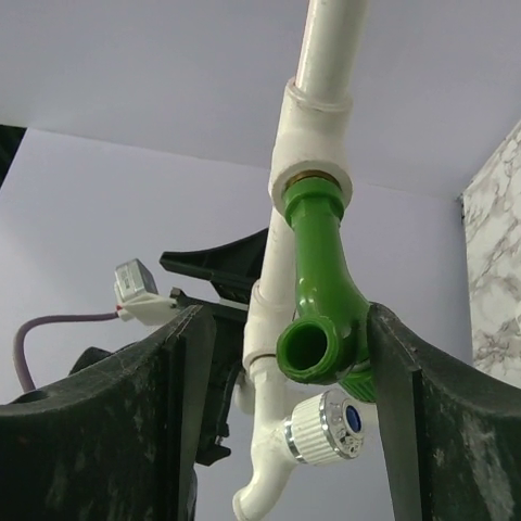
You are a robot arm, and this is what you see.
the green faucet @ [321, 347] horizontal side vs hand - right
